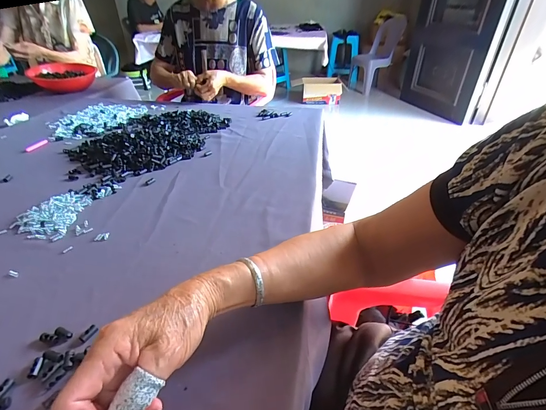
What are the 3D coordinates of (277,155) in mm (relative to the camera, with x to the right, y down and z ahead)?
(11, -116, 699)

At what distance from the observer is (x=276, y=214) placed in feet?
1.703

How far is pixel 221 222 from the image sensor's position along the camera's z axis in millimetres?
509

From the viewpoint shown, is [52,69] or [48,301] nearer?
[48,301]

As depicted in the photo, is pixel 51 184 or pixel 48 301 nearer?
pixel 48 301

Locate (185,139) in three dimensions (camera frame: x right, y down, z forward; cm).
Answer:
(-21.5, -16.0, 72.7)

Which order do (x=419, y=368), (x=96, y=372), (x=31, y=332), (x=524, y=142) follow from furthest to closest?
1. (x=31, y=332)
2. (x=419, y=368)
3. (x=524, y=142)
4. (x=96, y=372)

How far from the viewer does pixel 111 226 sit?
48.6 centimetres

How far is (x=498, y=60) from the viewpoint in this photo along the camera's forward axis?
2074 mm

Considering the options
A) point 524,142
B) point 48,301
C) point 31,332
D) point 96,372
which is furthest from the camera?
point 48,301

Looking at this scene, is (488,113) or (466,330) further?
(488,113)

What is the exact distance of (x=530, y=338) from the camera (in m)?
0.188

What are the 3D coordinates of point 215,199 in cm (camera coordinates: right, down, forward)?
(-10.8, -1.0, 55.8)

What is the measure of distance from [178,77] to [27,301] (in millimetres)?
835

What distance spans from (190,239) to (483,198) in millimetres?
379

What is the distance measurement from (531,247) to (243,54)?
3.715ft

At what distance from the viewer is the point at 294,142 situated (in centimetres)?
78.1

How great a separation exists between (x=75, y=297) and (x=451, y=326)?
1.388 ft

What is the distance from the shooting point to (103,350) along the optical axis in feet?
0.680

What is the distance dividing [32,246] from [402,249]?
1.716 feet

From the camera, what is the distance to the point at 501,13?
1916 mm

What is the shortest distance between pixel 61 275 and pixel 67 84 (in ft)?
3.371

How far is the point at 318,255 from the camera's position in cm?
33.4
